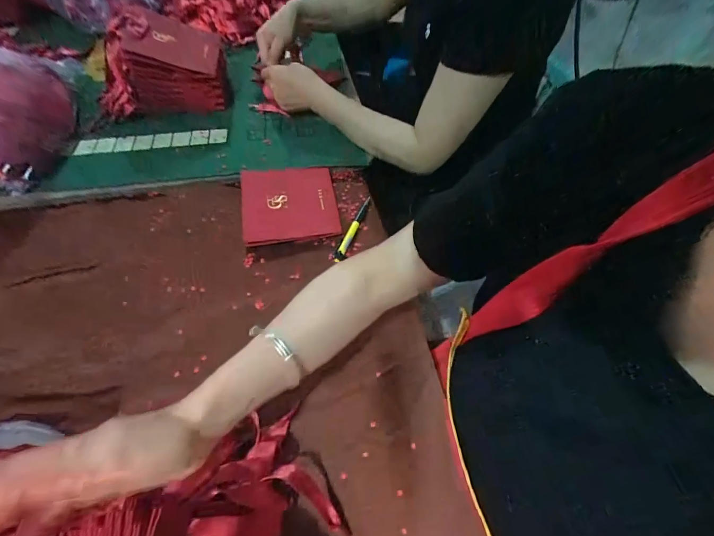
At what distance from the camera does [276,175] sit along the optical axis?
0.548 metres

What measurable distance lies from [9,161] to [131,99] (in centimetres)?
20.0

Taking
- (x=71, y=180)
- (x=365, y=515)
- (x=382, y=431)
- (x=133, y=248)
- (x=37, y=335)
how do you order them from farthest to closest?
(x=71, y=180), (x=133, y=248), (x=37, y=335), (x=382, y=431), (x=365, y=515)

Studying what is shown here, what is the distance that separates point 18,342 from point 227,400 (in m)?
0.344

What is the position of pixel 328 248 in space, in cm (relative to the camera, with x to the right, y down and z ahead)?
(-4.2, -2.8, 48.8)

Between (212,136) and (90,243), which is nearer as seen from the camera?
(90,243)

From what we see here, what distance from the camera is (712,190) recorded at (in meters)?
0.138

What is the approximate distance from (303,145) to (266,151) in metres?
0.068

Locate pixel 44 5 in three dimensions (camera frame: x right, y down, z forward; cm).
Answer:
(-73.7, -61.9, 79.5)

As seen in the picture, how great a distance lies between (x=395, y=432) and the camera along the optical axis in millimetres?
353

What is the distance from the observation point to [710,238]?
0.136 metres

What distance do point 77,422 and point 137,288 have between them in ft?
0.529

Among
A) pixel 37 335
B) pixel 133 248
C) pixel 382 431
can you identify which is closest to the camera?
pixel 382 431

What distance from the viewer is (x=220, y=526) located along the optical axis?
0.817 feet

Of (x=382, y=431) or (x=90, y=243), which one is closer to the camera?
(x=382, y=431)

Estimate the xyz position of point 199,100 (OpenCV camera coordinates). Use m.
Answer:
(-0.283, -0.300, 0.606)

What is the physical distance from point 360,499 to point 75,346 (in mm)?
368

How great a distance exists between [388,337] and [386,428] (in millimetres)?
96

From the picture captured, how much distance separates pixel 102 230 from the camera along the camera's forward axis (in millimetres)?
488

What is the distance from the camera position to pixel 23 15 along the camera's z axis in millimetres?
819

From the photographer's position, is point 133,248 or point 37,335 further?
point 133,248

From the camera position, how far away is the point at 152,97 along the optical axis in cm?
60.2

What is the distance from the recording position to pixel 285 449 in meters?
0.346
